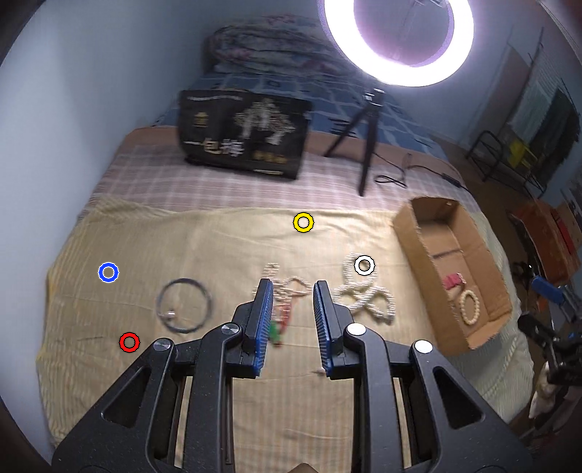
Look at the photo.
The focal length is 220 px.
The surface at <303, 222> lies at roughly 13.8 inches from the camera.
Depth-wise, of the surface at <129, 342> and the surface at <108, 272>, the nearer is the surface at <129, 342>.
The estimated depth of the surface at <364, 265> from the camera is 12.7 inches.
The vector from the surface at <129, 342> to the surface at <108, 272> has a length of 4.2 inches.
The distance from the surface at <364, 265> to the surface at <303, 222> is 4.5 inches.
